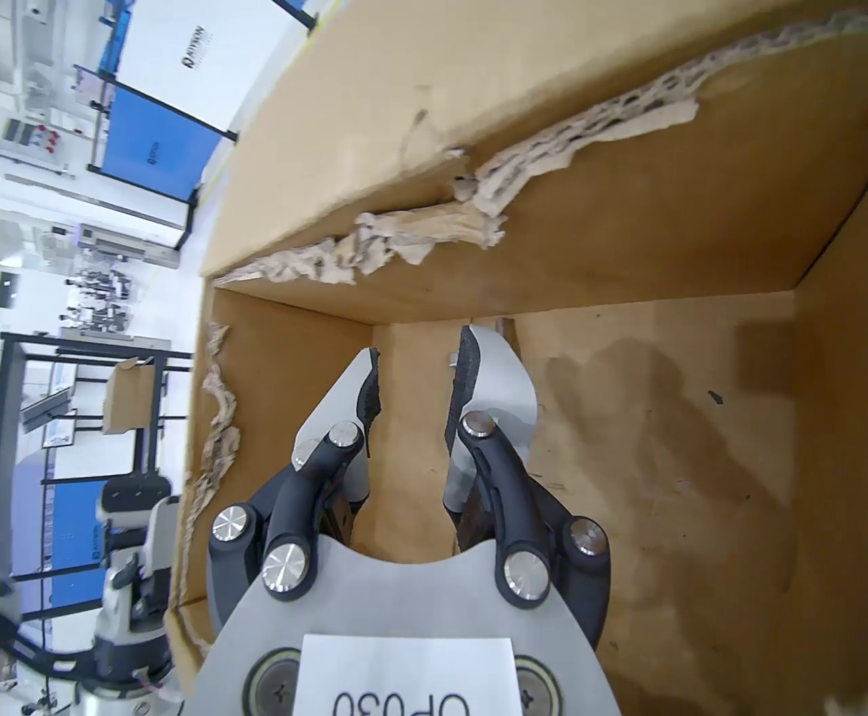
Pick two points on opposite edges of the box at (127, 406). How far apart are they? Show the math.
True size: about 22.5 cm
Opposite edges: (125, 432), (132, 359)
Size in the image = sqrt((132 - 125)^2 + (432 - 359)^2) = 73 px
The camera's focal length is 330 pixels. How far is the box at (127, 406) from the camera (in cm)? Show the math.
Distance from the camera = focal length * true size / size in the image = 330 * 22.5 / 73 = 101.7 cm
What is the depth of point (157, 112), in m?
2.821
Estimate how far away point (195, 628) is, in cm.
19.1
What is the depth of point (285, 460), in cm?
25.0
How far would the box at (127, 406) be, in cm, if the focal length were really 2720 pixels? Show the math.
Distance from the camera = focal length * true size / size in the image = 2720 * 22.5 / 73 = 838.4 cm
